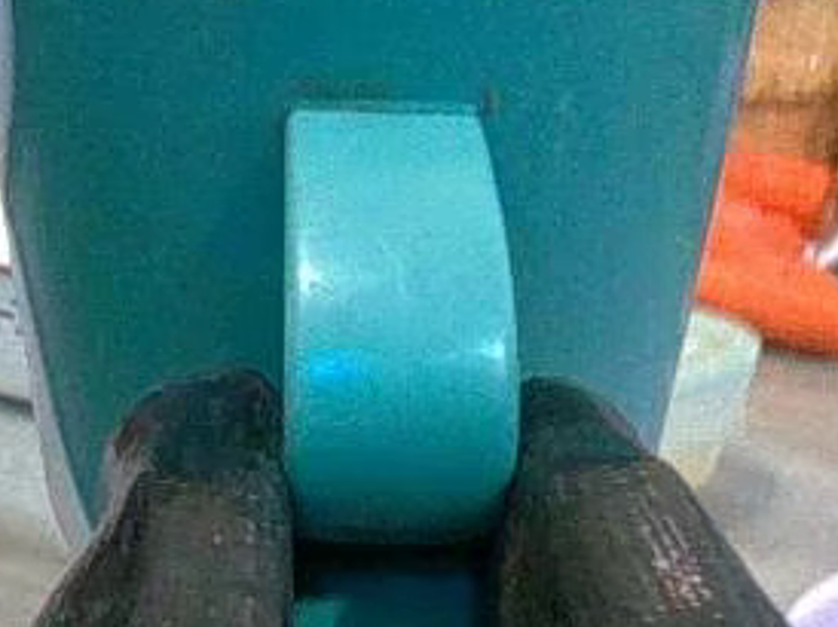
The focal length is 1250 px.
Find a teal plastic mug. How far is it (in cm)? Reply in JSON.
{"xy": [374, 249], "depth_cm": 8.2}
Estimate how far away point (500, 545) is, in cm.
8.2
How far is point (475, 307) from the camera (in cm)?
8.0
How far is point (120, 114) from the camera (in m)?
0.101
